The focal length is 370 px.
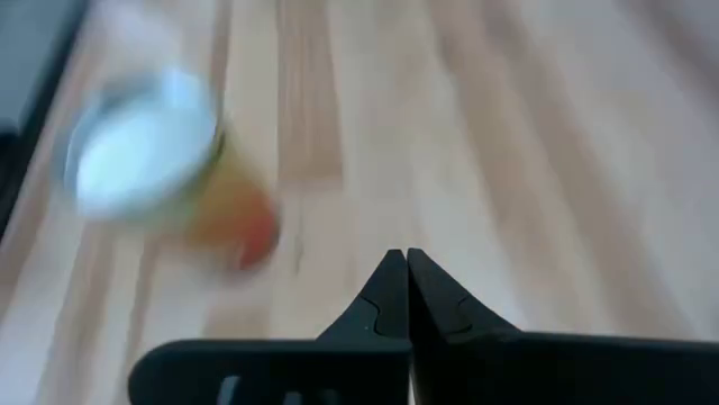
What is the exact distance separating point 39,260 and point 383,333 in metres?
0.265

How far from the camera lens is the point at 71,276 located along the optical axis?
220 millimetres

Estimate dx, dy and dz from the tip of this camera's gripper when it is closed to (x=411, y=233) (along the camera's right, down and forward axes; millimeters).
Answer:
(19, -3, 110)

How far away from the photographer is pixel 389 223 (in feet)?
0.732

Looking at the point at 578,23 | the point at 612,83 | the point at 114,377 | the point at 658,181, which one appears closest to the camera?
the point at 114,377

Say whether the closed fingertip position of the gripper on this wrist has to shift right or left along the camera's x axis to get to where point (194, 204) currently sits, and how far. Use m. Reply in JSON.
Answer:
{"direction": "left", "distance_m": 0.079}

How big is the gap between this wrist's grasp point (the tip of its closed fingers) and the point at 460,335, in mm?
50

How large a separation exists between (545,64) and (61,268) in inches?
14.21

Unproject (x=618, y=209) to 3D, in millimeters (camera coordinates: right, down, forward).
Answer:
(153, 2, 217)

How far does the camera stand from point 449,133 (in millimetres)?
252

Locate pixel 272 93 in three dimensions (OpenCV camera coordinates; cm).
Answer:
(-6.9, -8.7, 28.1)

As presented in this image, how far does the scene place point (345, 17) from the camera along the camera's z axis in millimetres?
318

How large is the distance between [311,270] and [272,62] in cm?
18.2

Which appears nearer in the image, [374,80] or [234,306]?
[234,306]

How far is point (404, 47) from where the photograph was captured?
11.61 inches

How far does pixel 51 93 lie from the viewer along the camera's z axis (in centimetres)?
29.5

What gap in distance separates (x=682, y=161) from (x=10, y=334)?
41.6cm

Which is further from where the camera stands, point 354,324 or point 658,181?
point 658,181

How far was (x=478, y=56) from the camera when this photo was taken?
284 millimetres

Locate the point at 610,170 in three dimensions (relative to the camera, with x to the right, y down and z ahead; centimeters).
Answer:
(15.8, -2.3, 23.0)

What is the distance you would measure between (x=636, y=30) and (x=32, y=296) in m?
0.462

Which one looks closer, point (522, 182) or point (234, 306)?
point (234, 306)

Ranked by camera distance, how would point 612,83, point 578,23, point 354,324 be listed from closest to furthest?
point 354,324 < point 612,83 < point 578,23

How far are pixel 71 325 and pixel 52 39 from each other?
0.266 meters

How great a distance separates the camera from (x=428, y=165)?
241mm

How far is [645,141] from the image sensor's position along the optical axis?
239 mm

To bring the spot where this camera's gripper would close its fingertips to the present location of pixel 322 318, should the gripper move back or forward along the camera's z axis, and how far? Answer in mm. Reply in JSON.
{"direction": "forward", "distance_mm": 89}
